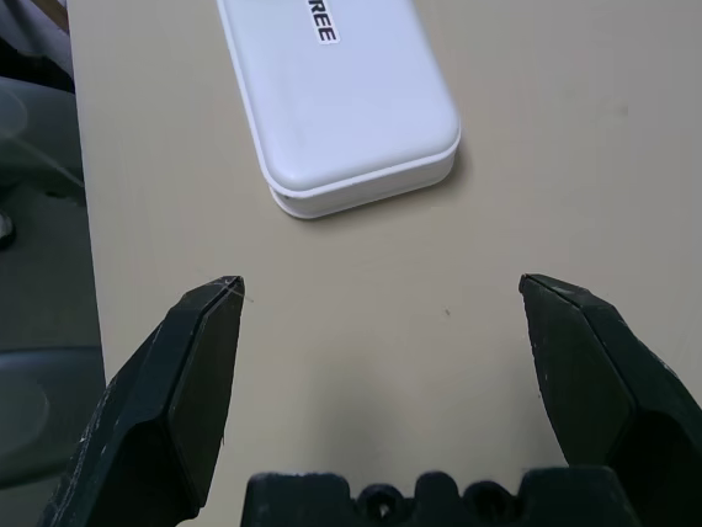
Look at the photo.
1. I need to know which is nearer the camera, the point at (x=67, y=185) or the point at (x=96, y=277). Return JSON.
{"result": "point at (x=96, y=277)"}
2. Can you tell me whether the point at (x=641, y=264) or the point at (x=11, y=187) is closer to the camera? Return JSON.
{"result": "point at (x=641, y=264)"}
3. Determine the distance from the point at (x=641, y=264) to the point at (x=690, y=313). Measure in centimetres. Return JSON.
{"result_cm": 2.8}
